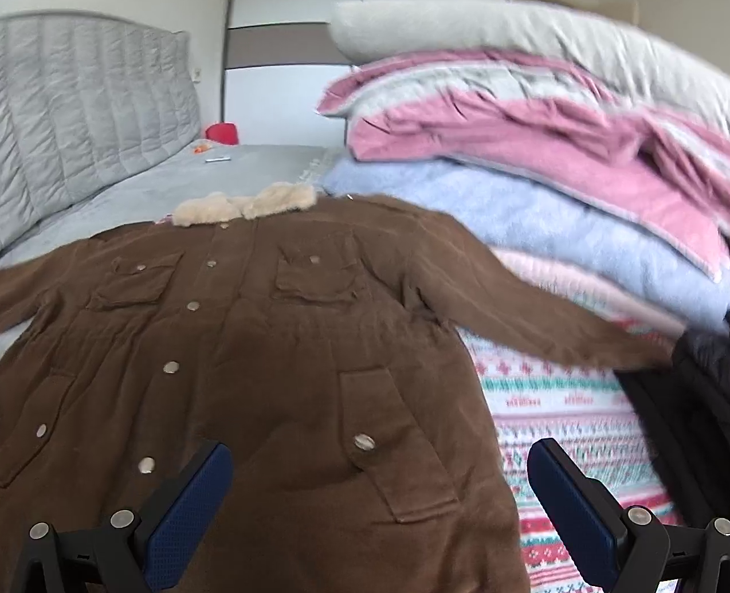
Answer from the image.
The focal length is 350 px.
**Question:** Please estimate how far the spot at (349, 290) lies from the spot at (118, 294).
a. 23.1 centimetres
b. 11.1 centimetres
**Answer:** a

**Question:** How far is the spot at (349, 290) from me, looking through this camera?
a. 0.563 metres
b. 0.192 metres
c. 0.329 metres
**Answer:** c

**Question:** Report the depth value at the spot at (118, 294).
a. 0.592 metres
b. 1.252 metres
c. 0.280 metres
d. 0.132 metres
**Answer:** c

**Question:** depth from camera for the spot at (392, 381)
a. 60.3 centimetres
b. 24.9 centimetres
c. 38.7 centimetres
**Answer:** b

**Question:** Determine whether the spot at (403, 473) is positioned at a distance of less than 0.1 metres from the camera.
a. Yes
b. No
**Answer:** b

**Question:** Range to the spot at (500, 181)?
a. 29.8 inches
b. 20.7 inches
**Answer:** b

